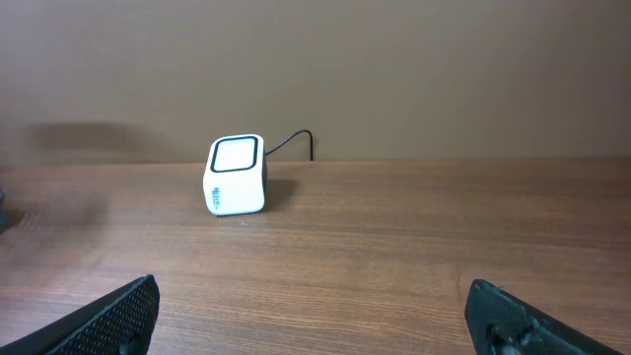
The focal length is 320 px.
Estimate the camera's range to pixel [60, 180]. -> about 68.1 cm
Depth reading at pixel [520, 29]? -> about 47.9 cm
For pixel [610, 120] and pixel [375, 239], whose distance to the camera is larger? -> pixel [610, 120]
